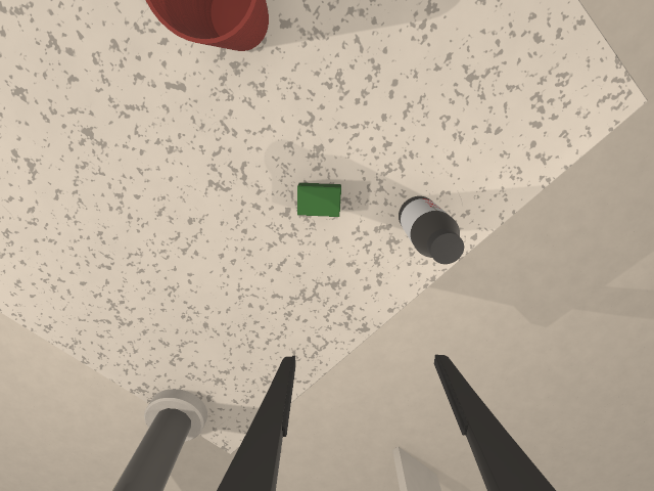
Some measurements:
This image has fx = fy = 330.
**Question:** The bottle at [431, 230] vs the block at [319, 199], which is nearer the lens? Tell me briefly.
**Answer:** The bottle is the nearer one.

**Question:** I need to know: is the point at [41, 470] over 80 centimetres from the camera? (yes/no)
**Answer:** Yes.

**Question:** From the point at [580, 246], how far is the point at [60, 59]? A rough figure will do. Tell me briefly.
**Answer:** 153 centimetres or so.

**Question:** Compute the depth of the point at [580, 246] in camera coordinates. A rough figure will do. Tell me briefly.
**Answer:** It's 125 centimetres away.

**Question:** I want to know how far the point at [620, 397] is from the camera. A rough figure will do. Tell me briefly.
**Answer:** The depth is 150 centimetres.

